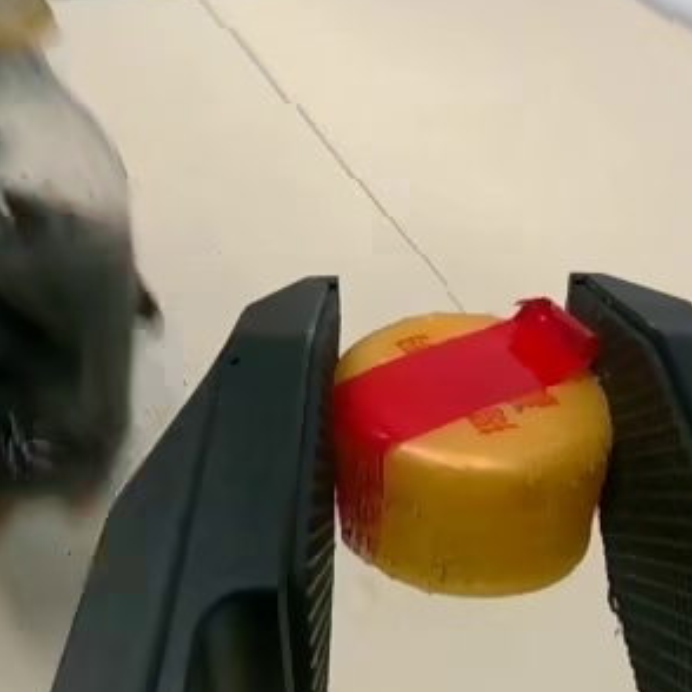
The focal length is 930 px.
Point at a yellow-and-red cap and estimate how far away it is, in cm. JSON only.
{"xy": [471, 450], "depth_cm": 7.8}
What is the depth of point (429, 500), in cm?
7.8
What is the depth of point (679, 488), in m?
0.070
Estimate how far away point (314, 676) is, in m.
0.064
